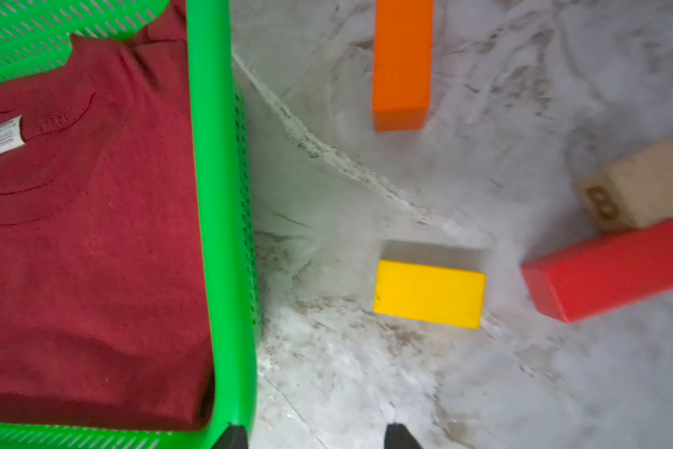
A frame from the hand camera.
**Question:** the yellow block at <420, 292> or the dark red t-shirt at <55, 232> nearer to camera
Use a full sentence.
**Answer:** For the yellow block at <420, 292> versus the dark red t-shirt at <55, 232>, closer to the camera is the yellow block.

